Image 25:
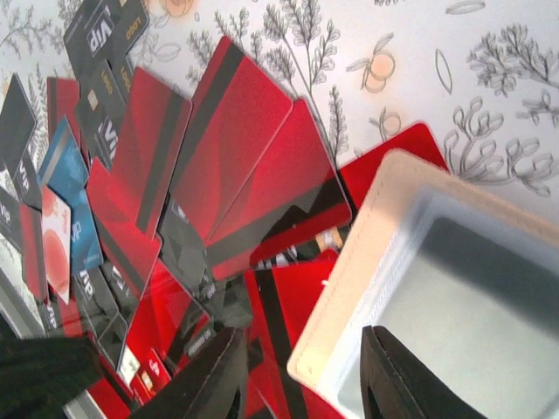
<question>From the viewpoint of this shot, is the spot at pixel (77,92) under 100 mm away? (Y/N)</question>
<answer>N.</answer>
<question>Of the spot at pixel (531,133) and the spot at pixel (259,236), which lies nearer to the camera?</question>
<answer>The spot at pixel (531,133).</answer>
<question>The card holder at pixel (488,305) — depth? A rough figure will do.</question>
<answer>108 mm.</answer>
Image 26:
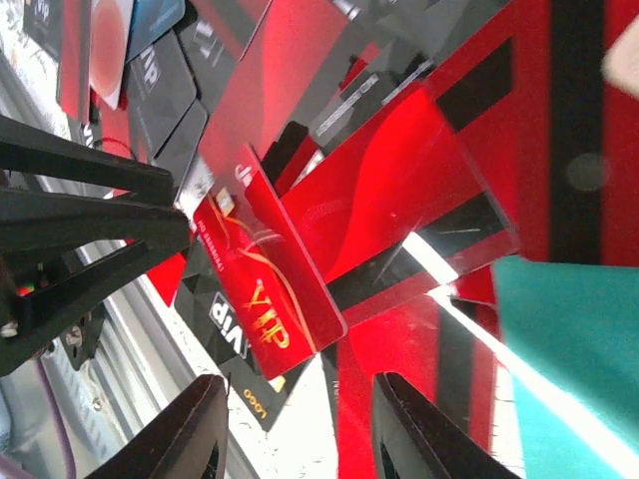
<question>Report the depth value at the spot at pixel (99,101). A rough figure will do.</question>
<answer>257 mm.</answer>
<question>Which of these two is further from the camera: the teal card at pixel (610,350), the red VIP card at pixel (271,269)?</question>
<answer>The red VIP card.</answer>
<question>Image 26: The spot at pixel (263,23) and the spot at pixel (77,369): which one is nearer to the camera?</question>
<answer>The spot at pixel (263,23).</answer>
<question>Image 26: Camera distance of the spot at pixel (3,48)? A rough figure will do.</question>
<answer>380 mm.</answer>
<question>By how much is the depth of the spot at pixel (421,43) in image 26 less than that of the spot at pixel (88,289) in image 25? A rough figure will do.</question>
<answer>169 mm.</answer>
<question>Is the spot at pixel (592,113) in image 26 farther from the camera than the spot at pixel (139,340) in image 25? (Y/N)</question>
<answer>N.</answer>
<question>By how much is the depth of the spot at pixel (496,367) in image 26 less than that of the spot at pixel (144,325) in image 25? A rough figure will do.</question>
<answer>129 mm.</answer>
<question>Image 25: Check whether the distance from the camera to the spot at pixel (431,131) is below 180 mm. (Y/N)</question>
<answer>Y.</answer>
